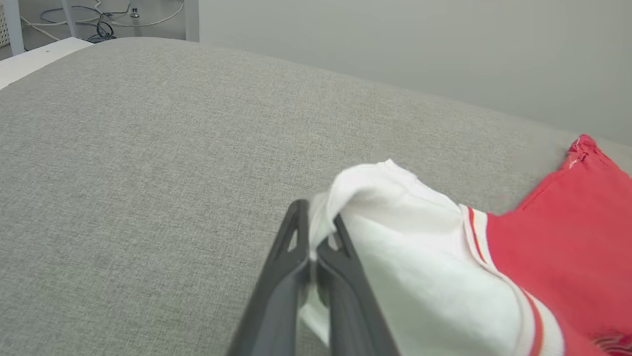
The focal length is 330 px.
> distance from camera to the spot at (196, 351)?
[1] 8.6 cm [2] 15.2 cm
2
> Distance of the spot at (249, 26) from the lens?
[1] 98.8 cm [2] 43.3 cm [3] 65.4 cm [4] 28.6 cm
3
> Is the pale wall at (472, 39) more than 100 cm from where the picture was taken?
[1] No [2] Yes
1
> quick q: the spot at (326, 143) farther from cam than the spot at (69, 50)?
[1] No [2] Yes
1
> I'd like the distance from the camera to the spot at (14, 156).
[1] 12.8 cm [2] 21.6 cm [3] 36.3 cm
2
> Pick the nearer of the spot at (535, 156) and the spot at (130, 27).
[1] the spot at (130, 27) [2] the spot at (535, 156)
2
> How long would a straight line from the spot at (249, 26) to the spot at (14, 156) be?
[1] 82.5 cm [2] 53.2 cm
2
> Can you estimate how far the pale wall at (472, 39) is from the spot at (535, 156)?
[1] 8.5 cm [2] 35.0 cm [3] 17.2 cm [4] 71.1 cm
2
